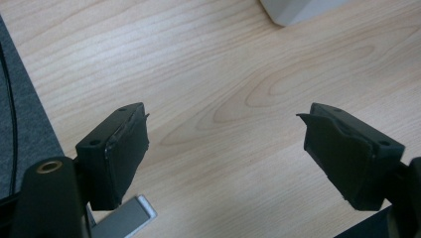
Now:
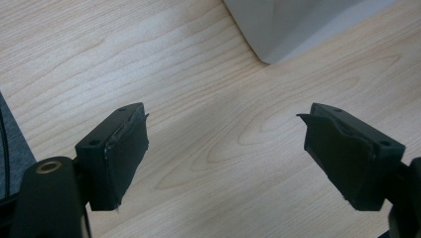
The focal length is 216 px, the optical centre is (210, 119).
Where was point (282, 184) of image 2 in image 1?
[289, 150]
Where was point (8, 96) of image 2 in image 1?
[19, 44]
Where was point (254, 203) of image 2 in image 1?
[259, 167]
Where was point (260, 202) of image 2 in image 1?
[265, 166]
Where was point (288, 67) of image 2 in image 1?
[301, 32]
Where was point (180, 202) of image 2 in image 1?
[184, 160]
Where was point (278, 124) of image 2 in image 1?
[288, 88]
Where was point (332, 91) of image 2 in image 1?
[345, 59]
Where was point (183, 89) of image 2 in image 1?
[193, 47]
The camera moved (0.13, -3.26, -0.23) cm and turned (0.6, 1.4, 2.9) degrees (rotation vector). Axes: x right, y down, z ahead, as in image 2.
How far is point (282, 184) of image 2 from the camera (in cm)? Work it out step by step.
Match in image 1: (289, 150)
Lens distortion: small
Corrected for the turn = (289, 150) rotated by (-0.6, -1.4, -2.9) degrees = (285, 148)
Shift in y = 148 − 184 = -36 px
Pixels from centre = 148 − 119 = 29 px
Depth = (focal length × move down − pixels from centre × move ahead) / shift = (216 × (-3.26) − 29 × (-0.23)) / (-36) = (-704.16 − (-6.67)) / (-36) = -697.49 / (-36) = 19.4 cm
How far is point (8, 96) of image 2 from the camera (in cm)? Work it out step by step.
Match in image 1: (19, 44)
Lens distortion: small
Corrected for the turn = (19, 44) rotated by (-0.6, -1.4, -2.9) degrees = (6, 55)
Shift in y = 55 − 96 = -41 px
Pixels from centre = 55 − 119 = -64 px
Depth = (focal length × move down − pixels from centre × move ahead) / shift = (216 × (-3.26) − (-64) × (-0.23)) / (-41) = (-704.16 − 14.72) / (-41) = -718.88 / (-41) = 17.5 cm
